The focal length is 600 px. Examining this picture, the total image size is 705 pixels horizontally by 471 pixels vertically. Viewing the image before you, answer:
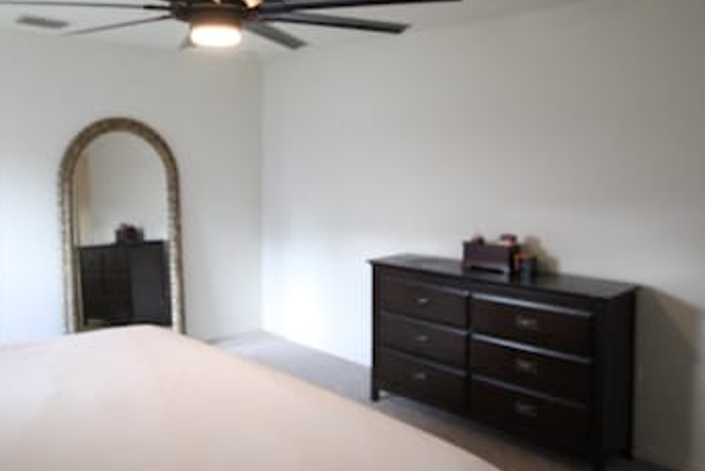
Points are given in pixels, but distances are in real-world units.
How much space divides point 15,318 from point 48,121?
1413 mm

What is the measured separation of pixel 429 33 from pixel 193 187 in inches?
89.2

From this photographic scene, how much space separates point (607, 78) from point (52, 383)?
3.16m

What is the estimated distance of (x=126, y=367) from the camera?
233 cm

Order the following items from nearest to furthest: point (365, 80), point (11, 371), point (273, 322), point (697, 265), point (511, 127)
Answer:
point (11, 371) → point (697, 265) → point (511, 127) → point (365, 80) → point (273, 322)

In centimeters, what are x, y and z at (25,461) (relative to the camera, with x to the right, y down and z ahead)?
(-89, 61, 160)

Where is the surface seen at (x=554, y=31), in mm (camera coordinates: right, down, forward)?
(1166, -1208, 3633)

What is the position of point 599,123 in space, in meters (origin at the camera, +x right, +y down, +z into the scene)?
(1.36, -0.64, 3.54)

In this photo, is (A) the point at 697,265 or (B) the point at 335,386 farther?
(B) the point at 335,386

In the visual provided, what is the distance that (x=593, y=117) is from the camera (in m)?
3.56

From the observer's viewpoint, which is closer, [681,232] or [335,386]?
[681,232]

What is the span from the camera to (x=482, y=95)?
399 centimetres

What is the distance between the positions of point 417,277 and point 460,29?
5.47ft

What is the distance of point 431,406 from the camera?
394cm

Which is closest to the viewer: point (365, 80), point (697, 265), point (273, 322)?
point (697, 265)

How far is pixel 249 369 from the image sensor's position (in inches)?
93.9

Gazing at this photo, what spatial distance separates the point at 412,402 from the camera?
4134 mm

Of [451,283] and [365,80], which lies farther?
[365,80]

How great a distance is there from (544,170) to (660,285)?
86cm

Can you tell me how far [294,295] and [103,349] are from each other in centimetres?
285

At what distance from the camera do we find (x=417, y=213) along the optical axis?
174 inches

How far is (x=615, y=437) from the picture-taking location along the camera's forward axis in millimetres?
3387

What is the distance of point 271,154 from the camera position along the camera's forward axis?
537 cm
